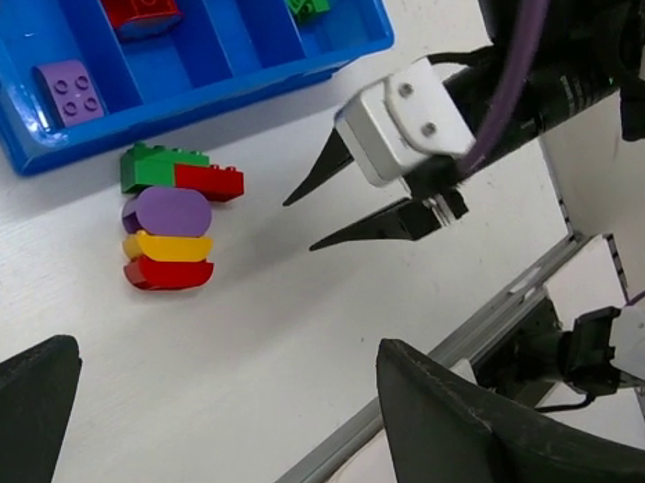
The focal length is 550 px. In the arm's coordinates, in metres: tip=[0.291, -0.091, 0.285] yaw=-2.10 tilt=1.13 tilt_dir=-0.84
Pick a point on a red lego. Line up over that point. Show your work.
Red lego: at (219, 183)
Going straight down, the gripper lands at: (23, 362)
Gap right in the picture ≈ 0.135 m
Gap up in the picture ≈ 0.146 m
Picture right, in the arm's axes = (cos(yaw), sin(yaw)) = (cos(-2.10), sin(-2.10)) = (-0.505, -0.863)
Picture up, in the arm's axes = (-sin(yaw), cos(yaw)) = (0.863, -0.505)
Move = gap right · picture right + gap up · picture up = 0.135 · (-0.505, -0.863) + 0.146 · (0.863, -0.505) = (0.058, -0.190) m
Target = tip + move = (0.291, -0.091) + (0.058, -0.190) = (0.349, -0.281) m
Distance to move = √(0.058² + (-0.190)²) = 0.199 m
Lined up to begin with (within 0.02 m)? 0.199 ≥ 0.02, so no
